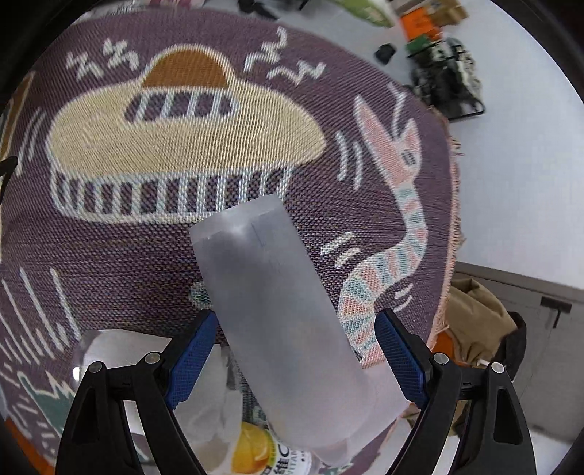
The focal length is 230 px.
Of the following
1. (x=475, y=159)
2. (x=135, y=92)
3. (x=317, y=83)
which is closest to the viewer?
(x=135, y=92)

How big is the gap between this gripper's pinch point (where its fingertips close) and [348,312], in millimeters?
86

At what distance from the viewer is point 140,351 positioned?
0.368 ft

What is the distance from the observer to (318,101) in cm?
15.7

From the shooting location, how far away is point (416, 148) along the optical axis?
8.28 inches

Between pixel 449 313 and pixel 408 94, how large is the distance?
0.716 m

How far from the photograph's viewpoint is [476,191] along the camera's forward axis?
3.517 feet

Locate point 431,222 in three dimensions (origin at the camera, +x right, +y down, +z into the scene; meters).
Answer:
(0.164, -0.034, 0.233)

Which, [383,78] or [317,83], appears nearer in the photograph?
[317,83]

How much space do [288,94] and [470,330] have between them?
82.9 centimetres

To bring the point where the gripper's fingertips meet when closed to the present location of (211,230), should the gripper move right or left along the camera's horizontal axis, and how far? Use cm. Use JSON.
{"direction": "left", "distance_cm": 4.3}

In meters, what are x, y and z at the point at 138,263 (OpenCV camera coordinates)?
(-0.104, 0.009, 0.123)

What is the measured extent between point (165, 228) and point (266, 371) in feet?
0.351

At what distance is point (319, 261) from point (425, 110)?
24.5 cm

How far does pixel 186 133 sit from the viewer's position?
12.3 centimetres

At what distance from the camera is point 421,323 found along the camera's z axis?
0.255 m

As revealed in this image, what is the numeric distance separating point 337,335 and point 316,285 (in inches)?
1.27

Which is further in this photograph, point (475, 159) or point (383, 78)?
point (475, 159)

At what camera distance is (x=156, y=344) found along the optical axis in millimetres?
119

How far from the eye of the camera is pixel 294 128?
0.153 metres

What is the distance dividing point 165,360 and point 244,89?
0.175 m

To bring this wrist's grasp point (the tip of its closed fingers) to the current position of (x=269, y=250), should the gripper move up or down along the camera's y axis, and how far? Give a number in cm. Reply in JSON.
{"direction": "up", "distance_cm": 3.7}

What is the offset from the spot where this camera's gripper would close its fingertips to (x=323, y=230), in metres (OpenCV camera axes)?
(0.021, -0.053, 0.046)

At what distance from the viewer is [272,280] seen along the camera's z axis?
110 mm

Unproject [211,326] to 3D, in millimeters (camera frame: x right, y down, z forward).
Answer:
(-42, 38, 103)

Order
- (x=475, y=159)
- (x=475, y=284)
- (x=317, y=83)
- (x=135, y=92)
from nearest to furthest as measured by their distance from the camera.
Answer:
1. (x=135, y=92)
2. (x=317, y=83)
3. (x=475, y=284)
4. (x=475, y=159)
